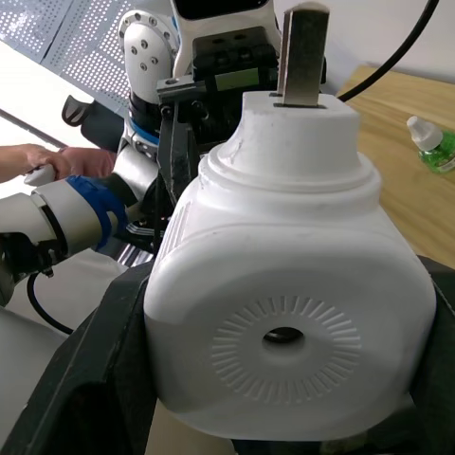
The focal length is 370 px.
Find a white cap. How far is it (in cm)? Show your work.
Pixel: (427, 135)
Edges: (412, 137), (435, 126)
Size in pixels = sqrt((435 - 412)**2 + (137 - 126)**2) = 25 px
Actual size ~ 2.8 cm
Depth = focal length * actual size / size in pixels = 370 * 2.8 / 25 = 41.4 cm
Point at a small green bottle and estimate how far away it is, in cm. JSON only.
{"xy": [442, 147], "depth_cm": 44.8}
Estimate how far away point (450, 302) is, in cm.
6.8
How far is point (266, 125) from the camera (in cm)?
6.4
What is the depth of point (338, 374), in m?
0.076
